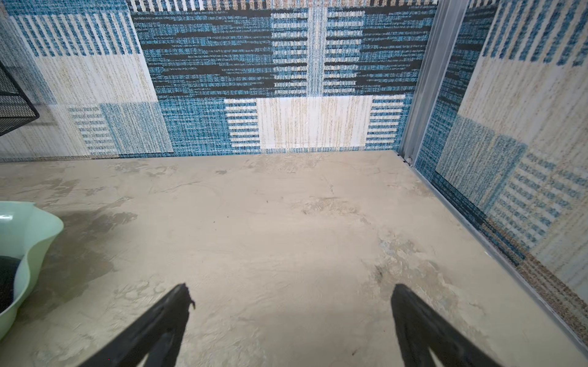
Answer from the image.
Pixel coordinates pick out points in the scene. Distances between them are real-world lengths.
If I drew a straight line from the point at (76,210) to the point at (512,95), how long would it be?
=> 66.3cm
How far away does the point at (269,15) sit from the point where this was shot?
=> 38.0cm
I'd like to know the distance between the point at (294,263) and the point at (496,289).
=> 21.6cm
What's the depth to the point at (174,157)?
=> 46.0cm
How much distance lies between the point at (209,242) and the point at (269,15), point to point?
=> 38.3cm
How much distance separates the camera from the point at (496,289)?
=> 21.8cm
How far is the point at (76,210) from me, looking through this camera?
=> 32.6cm
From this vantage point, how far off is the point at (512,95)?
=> 28.4cm
